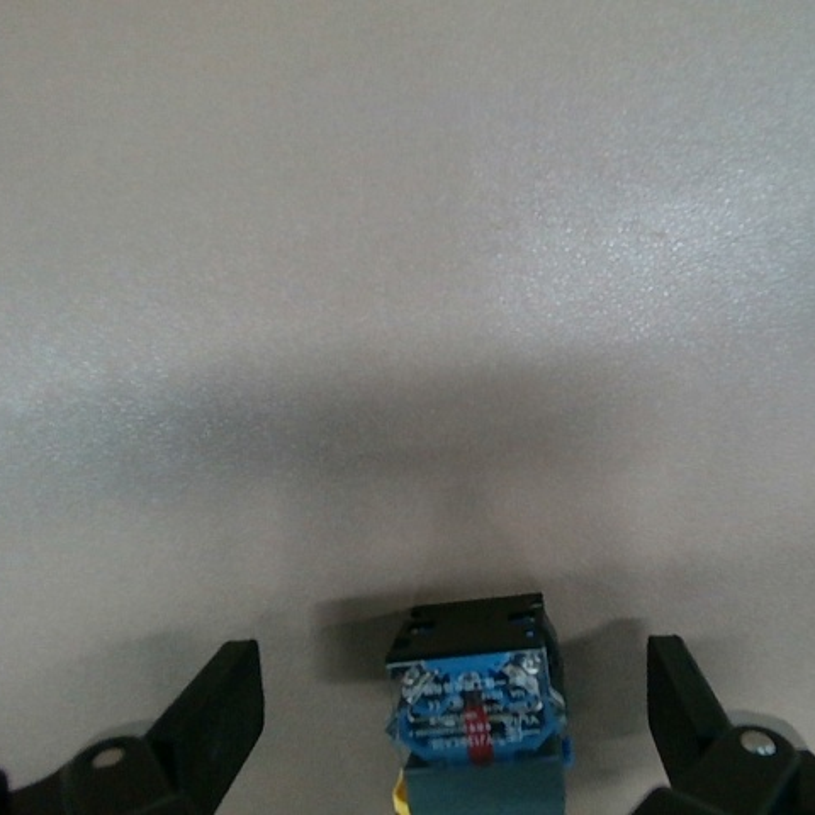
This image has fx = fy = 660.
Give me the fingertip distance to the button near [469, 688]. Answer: approx 1.2in
